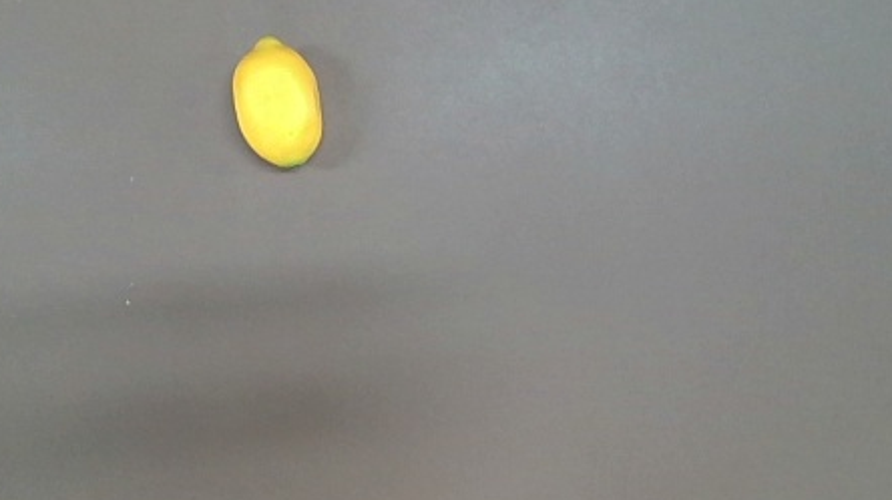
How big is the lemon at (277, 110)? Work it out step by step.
Real size ≈ 9.2 cm
Edge pixels: (268, 36), (285, 168)
Size in pixels = sqrt((285 - 268)^2 + (168 - 36)^2) = 133 px
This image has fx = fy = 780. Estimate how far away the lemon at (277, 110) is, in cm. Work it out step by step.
Depth = focal length * real size / size in pixels = 780 * 9.2 / 133 = 54.0 cm
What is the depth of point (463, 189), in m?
0.60
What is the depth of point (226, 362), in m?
0.63
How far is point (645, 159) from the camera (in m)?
0.59
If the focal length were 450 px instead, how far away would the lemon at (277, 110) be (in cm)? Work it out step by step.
Depth = focal length * real size / size in pixels = 450 * 9.2 / 133 = 31.1 cm
